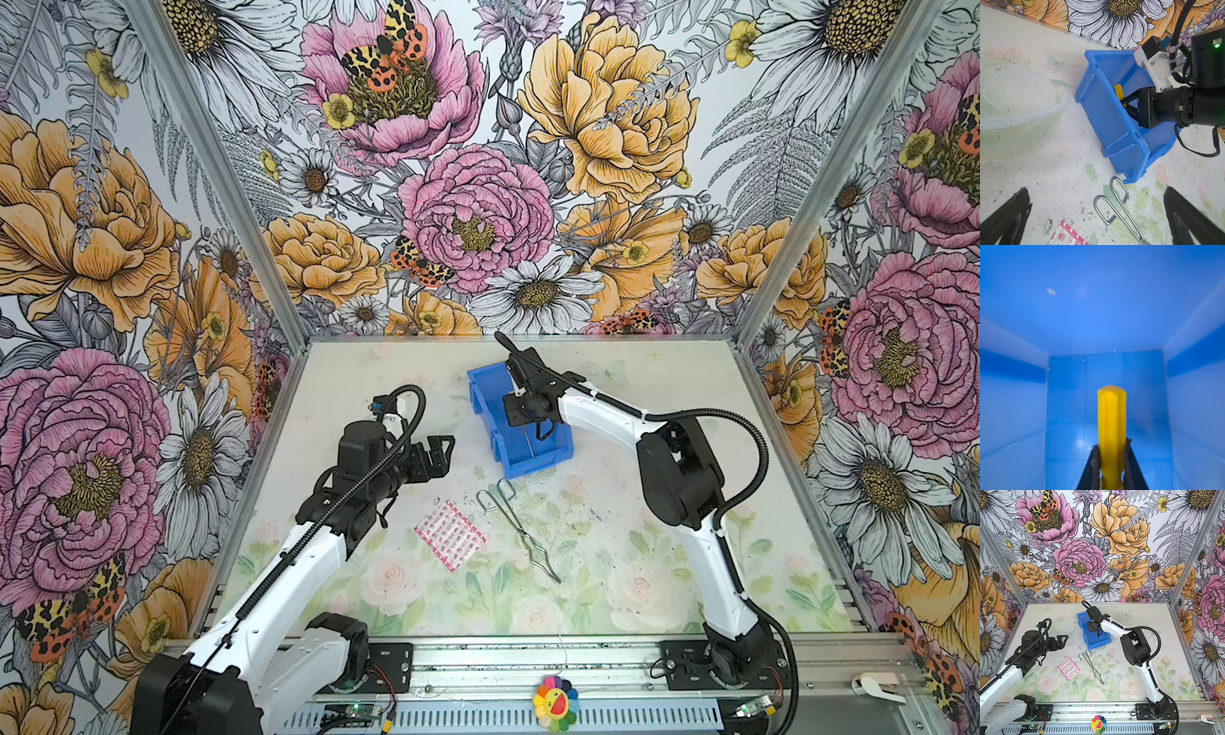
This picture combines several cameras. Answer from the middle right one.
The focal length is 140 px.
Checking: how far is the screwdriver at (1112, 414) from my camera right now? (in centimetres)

8.1 centimetres.

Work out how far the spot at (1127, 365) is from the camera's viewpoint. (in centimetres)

It's about 14.2 centimetres away.

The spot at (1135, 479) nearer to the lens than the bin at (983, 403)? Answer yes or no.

Yes.

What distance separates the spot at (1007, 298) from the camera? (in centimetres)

The spot at (1007, 298) sits about 6.4 centimetres away.

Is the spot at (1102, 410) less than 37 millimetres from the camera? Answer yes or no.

No.

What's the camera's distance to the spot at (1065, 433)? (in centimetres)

I'd say 14.1 centimetres.

